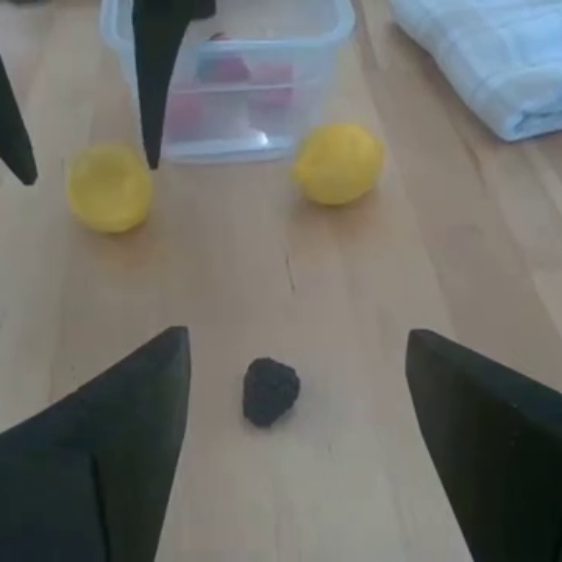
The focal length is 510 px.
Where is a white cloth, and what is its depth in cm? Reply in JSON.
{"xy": [553, 63], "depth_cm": 30.8}
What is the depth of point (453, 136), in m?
0.320
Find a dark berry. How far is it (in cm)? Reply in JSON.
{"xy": [269, 380], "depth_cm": 21.0}
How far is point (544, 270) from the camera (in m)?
0.258
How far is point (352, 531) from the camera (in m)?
0.187
